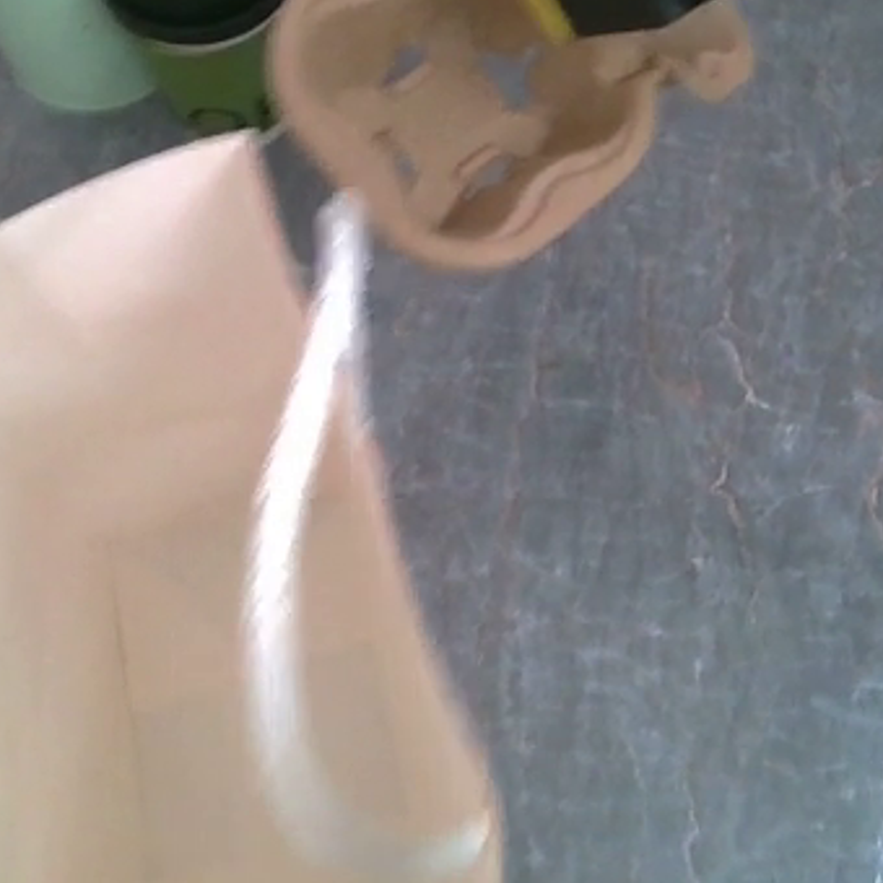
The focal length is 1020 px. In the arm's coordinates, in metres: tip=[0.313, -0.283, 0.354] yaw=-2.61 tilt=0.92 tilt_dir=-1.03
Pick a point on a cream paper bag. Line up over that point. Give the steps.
Cream paper bag: at (190, 736)
Where the gripper would land: (417, 821)
Error right in the image ≈ -0.091 m
Error up in the image ≈ 0.031 m
Image right, in the arm's axes = (cos(yaw), sin(yaw)) = (cos(-2.61), sin(-2.61)) = (-0.862, -0.507)
Image up, in the arm's axes = (-sin(yaw), cos(yaw)) = (0.507, -0.862)
Move = error right × image right + error up × image up = -0.091 × (-0.862, -0.507) + 0.031 × (0.507, -0.862) = (0.094, 0.019) m
Goal = tip + move = (0.313, -0.283) + (0.094, 0.019) = (0.407, -0.264) m
Distance to move = √(0.094² + 0.019²) = 0.096 m
Lined up before moving (within 0.02 m)? 0.096 ≥ 0.02, so no
